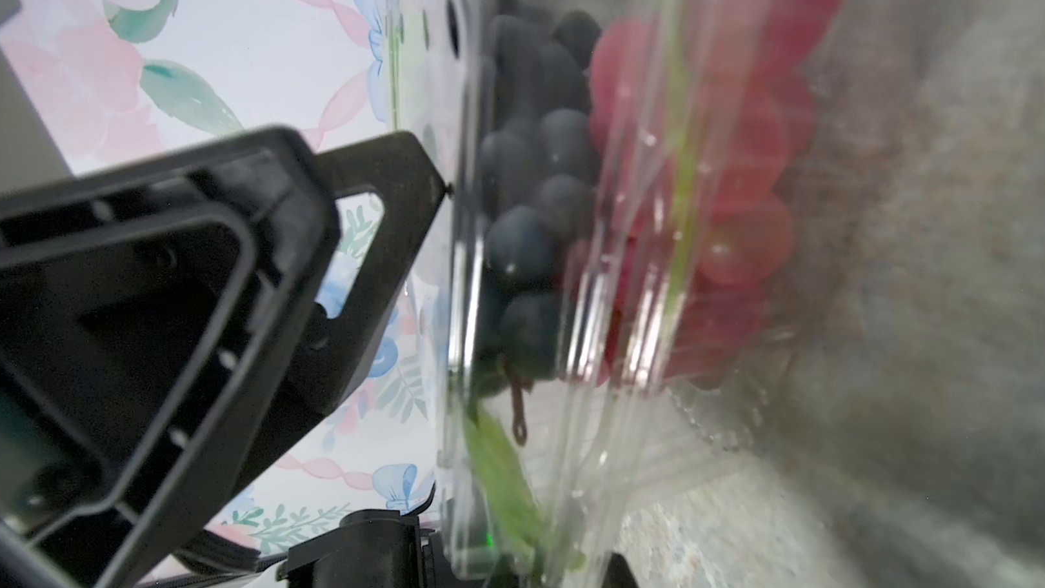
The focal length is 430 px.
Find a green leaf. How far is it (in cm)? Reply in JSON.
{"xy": [184, 97], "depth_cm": 47.2}
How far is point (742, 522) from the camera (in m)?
0.10
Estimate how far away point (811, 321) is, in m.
0.08
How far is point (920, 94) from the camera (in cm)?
6.2
